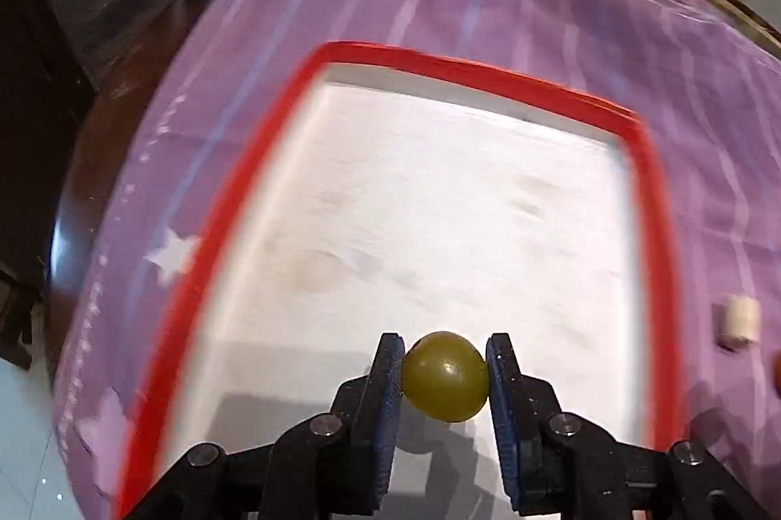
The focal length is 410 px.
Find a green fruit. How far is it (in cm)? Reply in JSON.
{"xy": [445, 375], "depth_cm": 10.6}
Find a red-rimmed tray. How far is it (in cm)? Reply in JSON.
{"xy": [639, 163], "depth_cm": 21.9}
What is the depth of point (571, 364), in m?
0.174
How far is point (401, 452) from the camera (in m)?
0.146
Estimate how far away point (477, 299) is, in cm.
18.3
